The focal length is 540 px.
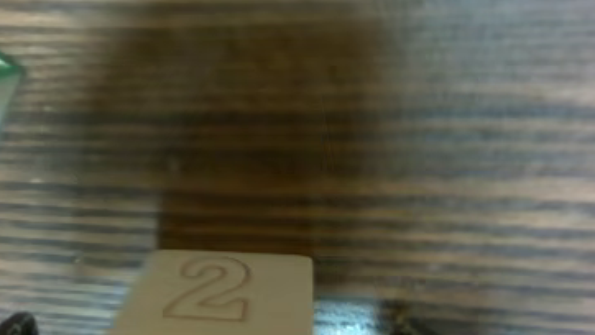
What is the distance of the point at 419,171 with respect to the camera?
9.7 centimetres

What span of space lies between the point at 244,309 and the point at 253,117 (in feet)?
0.109

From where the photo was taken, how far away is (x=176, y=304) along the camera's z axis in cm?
8.2

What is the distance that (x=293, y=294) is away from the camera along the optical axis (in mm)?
87

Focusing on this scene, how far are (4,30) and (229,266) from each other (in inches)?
2.35

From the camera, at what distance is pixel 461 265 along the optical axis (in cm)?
10.2

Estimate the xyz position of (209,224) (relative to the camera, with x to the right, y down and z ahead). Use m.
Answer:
(-0.017, 0.011, 0.100)

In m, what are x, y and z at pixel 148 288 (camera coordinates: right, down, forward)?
(-0.025, 0.020, 0.087)

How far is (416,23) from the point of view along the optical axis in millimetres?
90

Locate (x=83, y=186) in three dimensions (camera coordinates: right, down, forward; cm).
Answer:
(-4.1, 0.4, 9.8)

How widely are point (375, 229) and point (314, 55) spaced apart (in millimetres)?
33

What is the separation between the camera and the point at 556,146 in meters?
0.096

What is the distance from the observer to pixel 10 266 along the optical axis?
0.104 m

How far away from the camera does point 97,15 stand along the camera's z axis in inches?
3.51

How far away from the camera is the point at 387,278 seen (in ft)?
0.338

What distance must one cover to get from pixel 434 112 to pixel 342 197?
0.021 m

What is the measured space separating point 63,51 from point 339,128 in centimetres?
5.1
